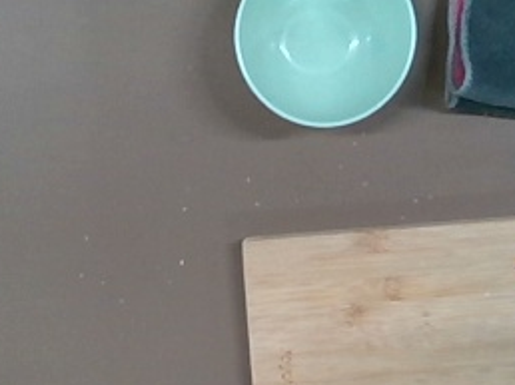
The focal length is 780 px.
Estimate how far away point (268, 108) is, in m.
0.570
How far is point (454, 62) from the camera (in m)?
0.542
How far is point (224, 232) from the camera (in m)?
0.586
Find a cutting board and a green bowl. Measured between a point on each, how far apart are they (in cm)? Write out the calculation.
Cutting board: pixel (410, 366), depth: about 58.8 cm
Green bowl: pixel (326, 22), depth: about 54.4 cm
Offset in the image plane: about 25.9 cm
Depth offset = 58.8 - 54.4 = 4.4 cm
Straight-line distance = sqrt(offset in the image plane^2 + depth offset^2) = sqrt(25.9^2 + 4.4^2) = 26.3 cm
